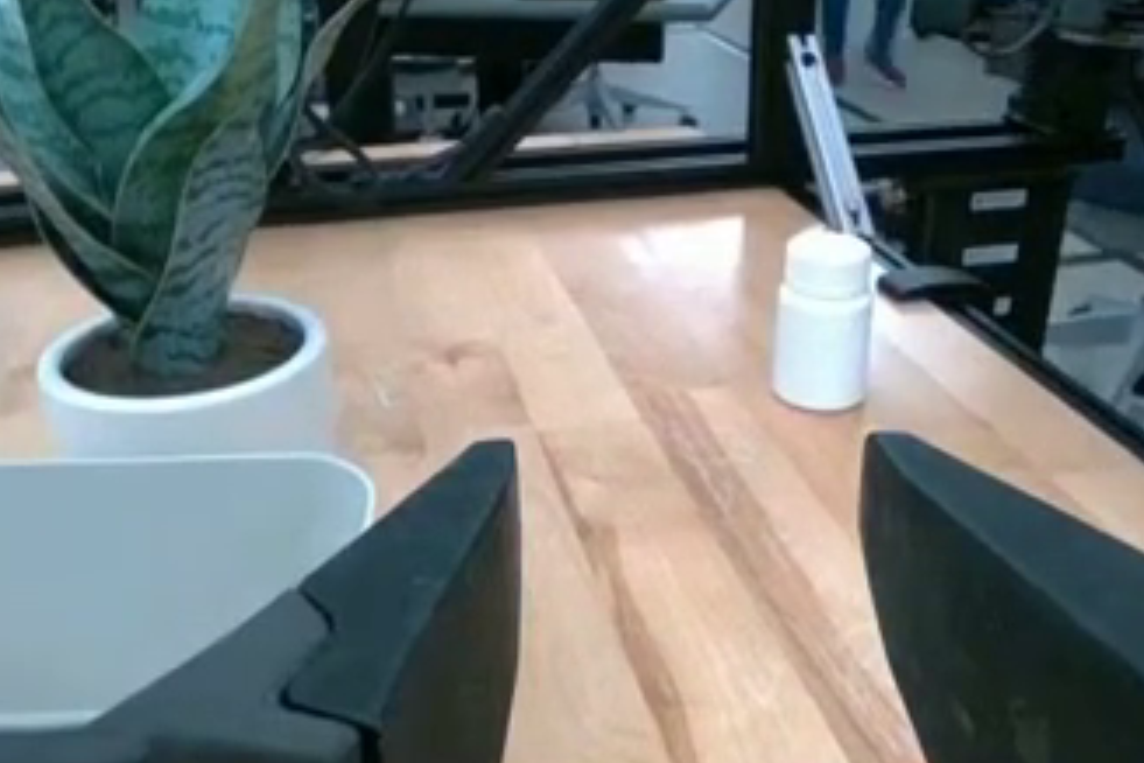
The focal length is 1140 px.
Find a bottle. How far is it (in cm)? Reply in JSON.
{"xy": [823, 327], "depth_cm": 47.9}
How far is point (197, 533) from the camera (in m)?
0.306
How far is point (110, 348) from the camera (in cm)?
38.2
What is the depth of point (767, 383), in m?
0.516
